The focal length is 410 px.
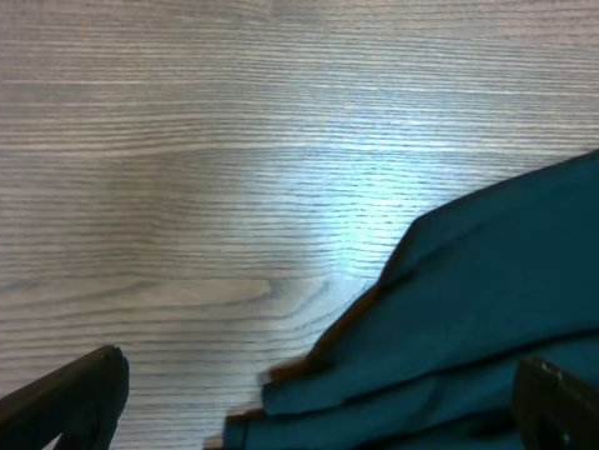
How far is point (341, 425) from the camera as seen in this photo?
0.27 m

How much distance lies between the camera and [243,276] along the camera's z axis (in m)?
0.27

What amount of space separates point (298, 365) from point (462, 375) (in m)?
0.12

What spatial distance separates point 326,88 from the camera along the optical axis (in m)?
0.28

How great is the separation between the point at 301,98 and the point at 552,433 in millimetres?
238

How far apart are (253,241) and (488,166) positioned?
0.17 meters

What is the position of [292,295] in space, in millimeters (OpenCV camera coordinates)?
(-4, 48, 276)

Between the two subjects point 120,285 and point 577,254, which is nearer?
point 120,285

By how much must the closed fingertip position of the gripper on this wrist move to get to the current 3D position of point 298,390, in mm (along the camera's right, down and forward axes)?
(-5, 74, 170)

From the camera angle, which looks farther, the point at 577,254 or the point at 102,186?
the point at 577,254

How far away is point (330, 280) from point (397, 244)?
0.05 m

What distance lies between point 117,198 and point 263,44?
139 millimetres

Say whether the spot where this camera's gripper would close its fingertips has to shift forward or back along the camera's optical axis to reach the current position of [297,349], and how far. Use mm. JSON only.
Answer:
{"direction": "forward", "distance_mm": 182}

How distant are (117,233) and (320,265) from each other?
13.3cm

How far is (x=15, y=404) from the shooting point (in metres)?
0.07

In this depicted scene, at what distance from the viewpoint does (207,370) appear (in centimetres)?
27.3

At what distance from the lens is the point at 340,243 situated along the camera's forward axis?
27.7 centimetres

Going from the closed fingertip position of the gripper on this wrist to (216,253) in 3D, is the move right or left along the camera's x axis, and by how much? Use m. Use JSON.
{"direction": "left", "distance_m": 0.059}

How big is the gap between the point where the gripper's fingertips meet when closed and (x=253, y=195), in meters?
0.19

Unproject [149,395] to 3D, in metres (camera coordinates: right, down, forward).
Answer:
(-0.099, 0.112, 0.271)

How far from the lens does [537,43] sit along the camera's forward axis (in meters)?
0.28

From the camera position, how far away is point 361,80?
276mm

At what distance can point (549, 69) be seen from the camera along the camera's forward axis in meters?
0.29

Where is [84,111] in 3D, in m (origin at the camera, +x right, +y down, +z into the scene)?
(-0.137, -0.072, 0.265)
